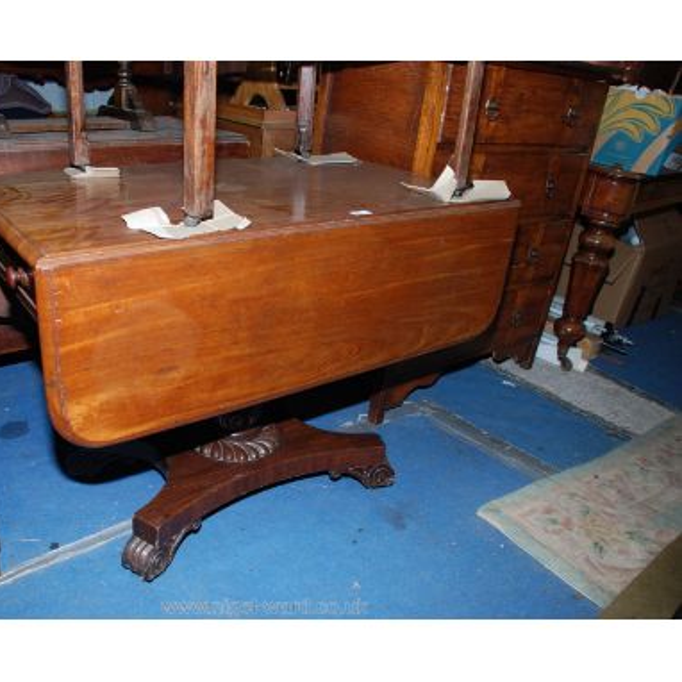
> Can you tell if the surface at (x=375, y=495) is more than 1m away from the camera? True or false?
True
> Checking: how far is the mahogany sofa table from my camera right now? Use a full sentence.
From the lens, the mahogany sofa table is about 1.42m away.
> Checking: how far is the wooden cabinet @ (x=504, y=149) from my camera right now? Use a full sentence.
The estimated depth of the wooden cabinet @ (x=504, y=149) from the camera is 2.11m.
